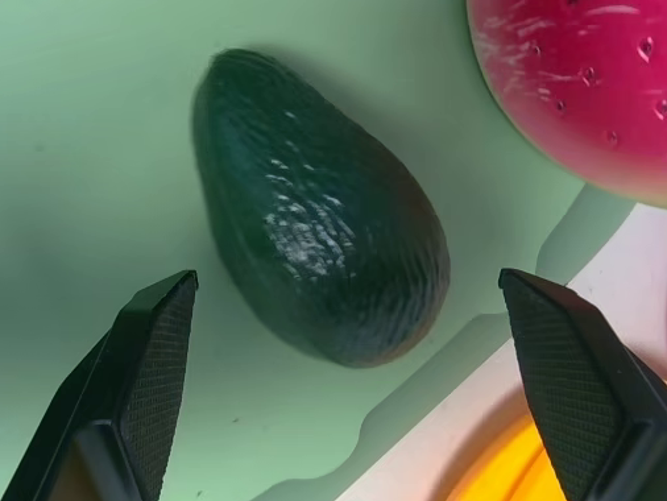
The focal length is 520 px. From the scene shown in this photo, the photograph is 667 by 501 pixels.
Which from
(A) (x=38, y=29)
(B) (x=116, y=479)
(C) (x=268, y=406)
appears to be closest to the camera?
(B) (x=116, y=479)

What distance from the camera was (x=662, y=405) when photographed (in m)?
0.081

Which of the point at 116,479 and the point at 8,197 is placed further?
the point at 8,197

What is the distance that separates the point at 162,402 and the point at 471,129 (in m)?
0.144

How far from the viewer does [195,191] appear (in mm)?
160

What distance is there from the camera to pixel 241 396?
181 mm

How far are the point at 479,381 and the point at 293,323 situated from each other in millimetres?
103

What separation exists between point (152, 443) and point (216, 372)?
0.279ft

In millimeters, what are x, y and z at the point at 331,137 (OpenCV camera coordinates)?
(-1, -31, 144)

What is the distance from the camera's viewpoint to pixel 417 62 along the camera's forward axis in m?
0.176

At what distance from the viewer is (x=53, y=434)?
0.242 ft

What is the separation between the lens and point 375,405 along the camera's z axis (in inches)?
7.97

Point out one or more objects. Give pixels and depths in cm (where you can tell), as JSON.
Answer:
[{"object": "yellow plate", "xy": [512, 462], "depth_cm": 22.3}, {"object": "watermelon wedge", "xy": [604, 66]}]

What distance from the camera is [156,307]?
10.1 cm

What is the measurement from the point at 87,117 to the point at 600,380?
0.141 metres

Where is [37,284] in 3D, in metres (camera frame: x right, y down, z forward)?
(-0.089, 0.010, 0.150)

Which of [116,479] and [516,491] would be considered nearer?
[116,479]

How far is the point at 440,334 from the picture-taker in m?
0.206
